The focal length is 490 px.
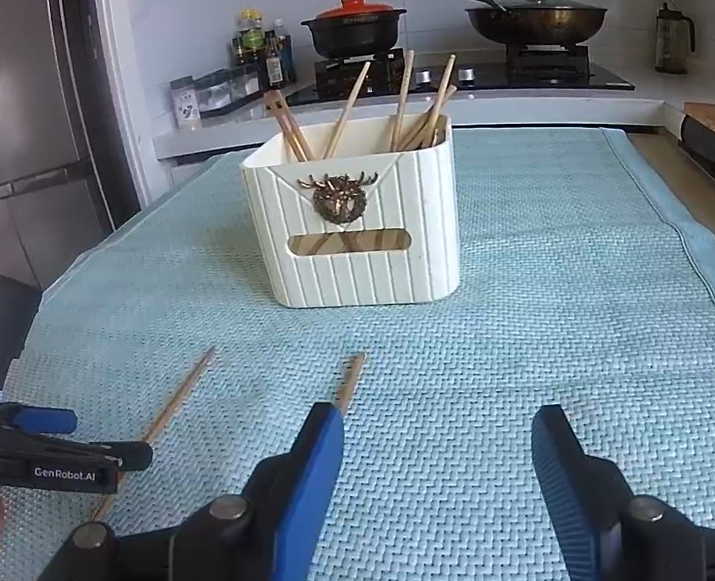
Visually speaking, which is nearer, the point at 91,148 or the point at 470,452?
the point at 470,452

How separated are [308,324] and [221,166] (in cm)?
60.0

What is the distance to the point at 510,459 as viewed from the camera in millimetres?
249

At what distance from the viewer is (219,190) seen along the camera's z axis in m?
0.756

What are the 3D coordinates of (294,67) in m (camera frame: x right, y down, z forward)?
(-0.213, -0.678, 1.382)

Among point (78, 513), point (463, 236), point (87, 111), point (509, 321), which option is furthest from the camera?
point (87, 111)

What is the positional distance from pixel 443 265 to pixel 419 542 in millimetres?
219

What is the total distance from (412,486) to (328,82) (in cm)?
101.5

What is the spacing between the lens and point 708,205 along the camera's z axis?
0.462 metres

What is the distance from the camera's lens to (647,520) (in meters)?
0.064

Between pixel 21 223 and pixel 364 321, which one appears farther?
pixel 21 223

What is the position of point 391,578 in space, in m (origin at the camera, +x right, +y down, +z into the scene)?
(0.011, 0.135, 0.202)

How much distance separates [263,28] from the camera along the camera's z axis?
4.300 feet

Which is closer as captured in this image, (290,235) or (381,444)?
(381,444)

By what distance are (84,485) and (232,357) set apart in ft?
0.571

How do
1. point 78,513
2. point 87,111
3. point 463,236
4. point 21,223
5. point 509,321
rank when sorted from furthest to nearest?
1. point 21,223
2. point 87,111
3. point 463,236
4. point 509,321
5. point 78,513

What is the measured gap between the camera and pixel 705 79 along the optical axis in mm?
875

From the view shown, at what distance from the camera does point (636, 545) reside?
2.40 inches

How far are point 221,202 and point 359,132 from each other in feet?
1.064

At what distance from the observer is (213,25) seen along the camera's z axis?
116.2cm

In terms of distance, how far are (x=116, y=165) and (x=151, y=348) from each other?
0.750m

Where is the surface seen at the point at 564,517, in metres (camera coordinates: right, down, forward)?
(0.038, 0.044, 0.079)

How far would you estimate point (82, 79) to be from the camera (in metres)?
0.879
